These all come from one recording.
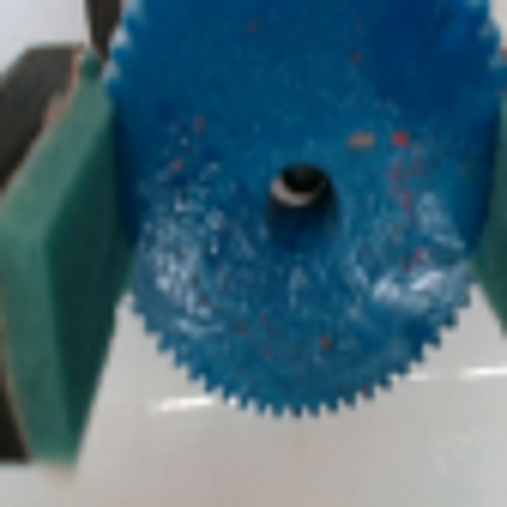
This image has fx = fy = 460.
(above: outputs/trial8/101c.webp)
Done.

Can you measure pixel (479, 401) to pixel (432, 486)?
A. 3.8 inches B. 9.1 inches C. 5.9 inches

A

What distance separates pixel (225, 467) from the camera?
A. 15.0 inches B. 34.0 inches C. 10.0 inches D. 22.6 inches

A

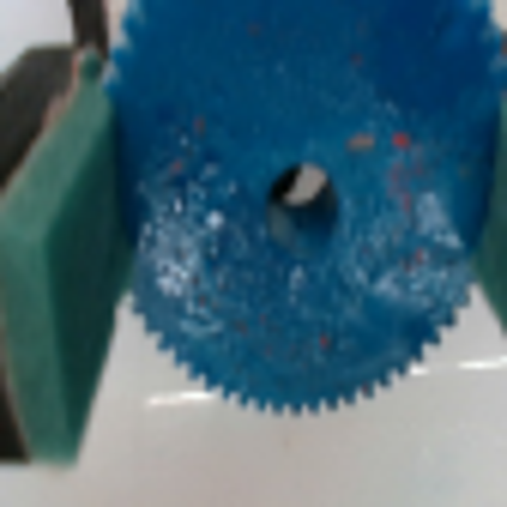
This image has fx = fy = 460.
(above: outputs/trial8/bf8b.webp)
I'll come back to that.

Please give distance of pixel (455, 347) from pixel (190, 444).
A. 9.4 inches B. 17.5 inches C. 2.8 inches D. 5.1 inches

A

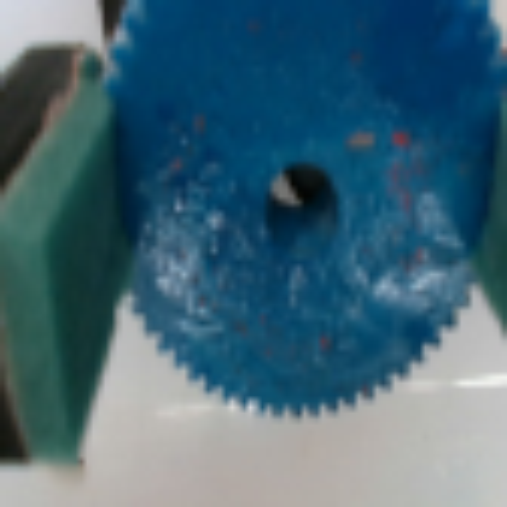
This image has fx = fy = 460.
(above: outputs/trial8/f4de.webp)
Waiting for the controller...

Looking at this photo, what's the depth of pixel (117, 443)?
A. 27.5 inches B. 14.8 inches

B

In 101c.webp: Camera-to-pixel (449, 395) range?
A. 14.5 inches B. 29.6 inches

A

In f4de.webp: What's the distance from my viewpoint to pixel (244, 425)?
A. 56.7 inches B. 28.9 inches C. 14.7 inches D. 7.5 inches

C

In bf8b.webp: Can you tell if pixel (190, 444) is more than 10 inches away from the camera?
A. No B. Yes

B

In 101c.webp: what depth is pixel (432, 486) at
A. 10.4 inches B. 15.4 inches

B

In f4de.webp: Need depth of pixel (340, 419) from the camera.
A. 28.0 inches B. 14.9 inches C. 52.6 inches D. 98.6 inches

B

